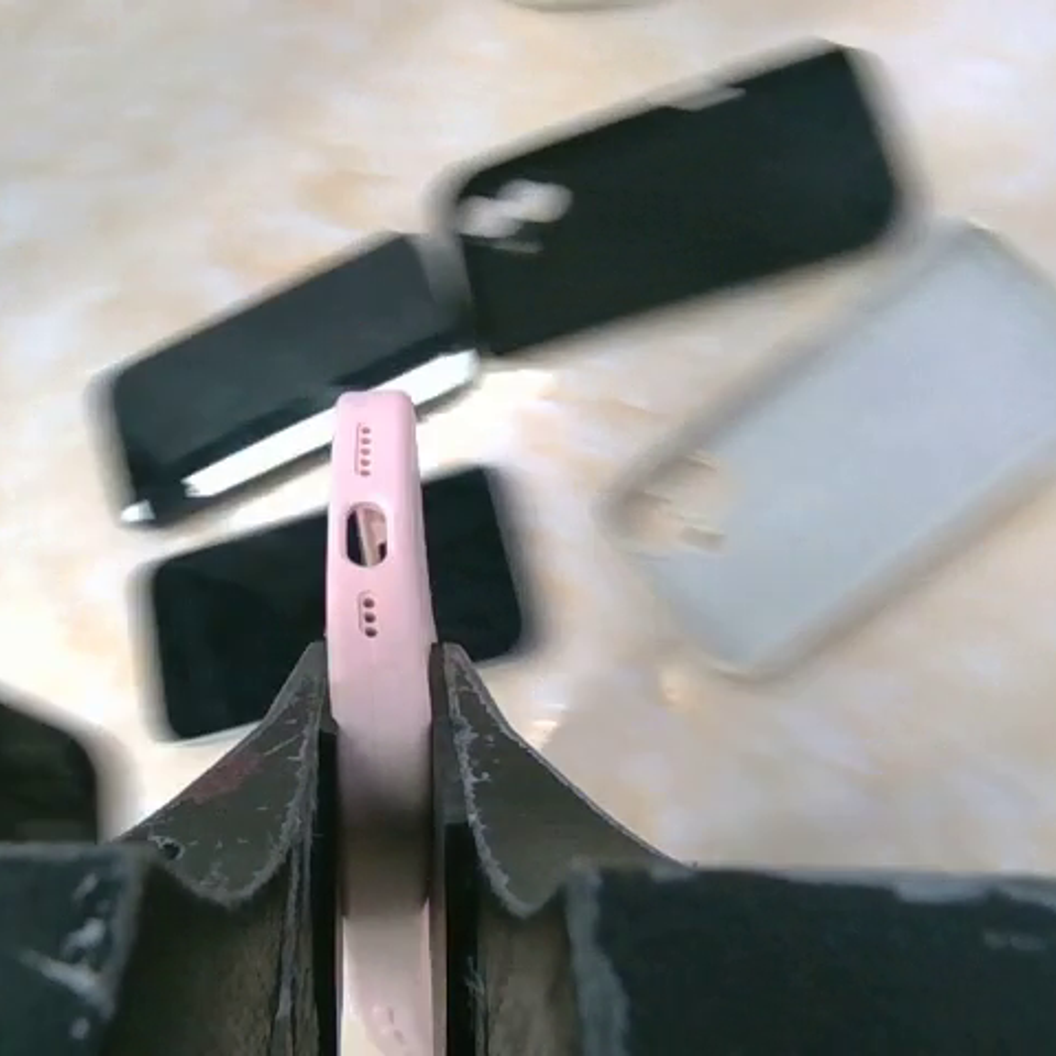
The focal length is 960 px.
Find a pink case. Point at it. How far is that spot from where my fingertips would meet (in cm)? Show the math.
Where the fingertips would meet: at (395, 666), depth: about 14.9 cm
Pink case: at (377, 610), depth: about 12.0 cm
Ahead = object depth - fingertip depth = 12.0 - 14.9 = -2.9 cm
Right of the fingertips: about -0.1 cm
Down from the fingertips: about -1.1 cm
Total distance = sqrt(ahead^2 + right^2 + down^2) = sqrt((-2.9)^2 + (-0.1)^2 + (-1.1)^2) = 3.1 cm
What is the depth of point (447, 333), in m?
0.348
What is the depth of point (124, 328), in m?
0.406
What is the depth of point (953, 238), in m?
0.300
